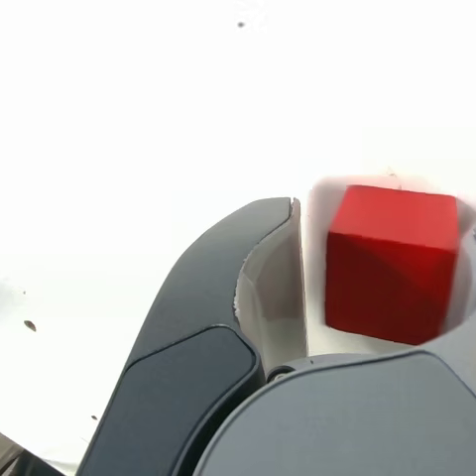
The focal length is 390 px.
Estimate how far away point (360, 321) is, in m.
0.131
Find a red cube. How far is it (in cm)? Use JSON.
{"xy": [392, 238], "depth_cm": 11.6}
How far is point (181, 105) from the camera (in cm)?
15.7
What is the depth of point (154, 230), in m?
0.195
